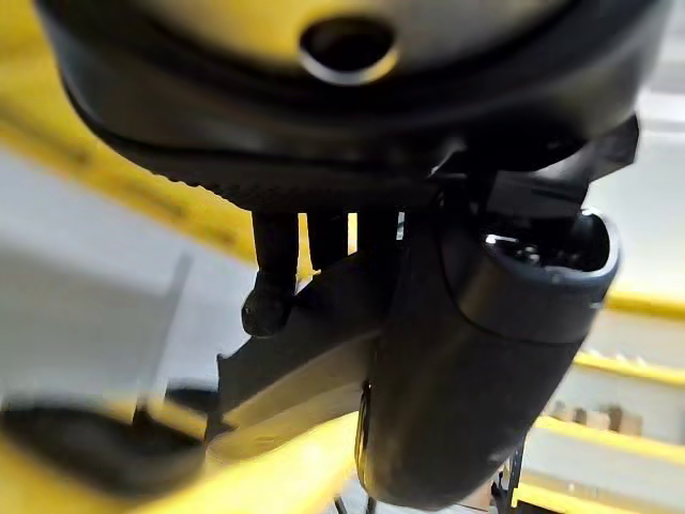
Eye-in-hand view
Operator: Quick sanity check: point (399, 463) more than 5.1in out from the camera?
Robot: no
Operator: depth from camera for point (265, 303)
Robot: 4.5in
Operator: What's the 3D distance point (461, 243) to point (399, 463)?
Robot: 2.5in
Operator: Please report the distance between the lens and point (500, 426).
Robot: 3.1in
